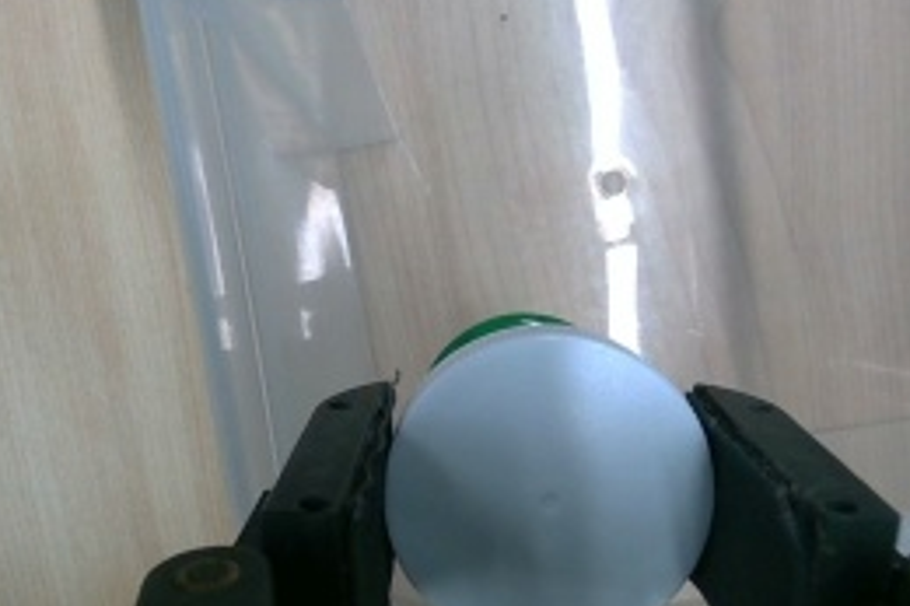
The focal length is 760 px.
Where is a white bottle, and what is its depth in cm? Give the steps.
Position in the image: (547, 502)
Endpoints: (403, 420), (695, 565)
Apparent size = √((695 − 403)² + (565 − 420)²) = 326 px
Real size ≈ 3.9 cm
Depth = focal length × real size / apparent size = 760 × 3.9 / 326 = 9.1 cm
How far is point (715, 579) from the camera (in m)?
0.090
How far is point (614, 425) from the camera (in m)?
0.088
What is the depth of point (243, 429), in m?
0.201
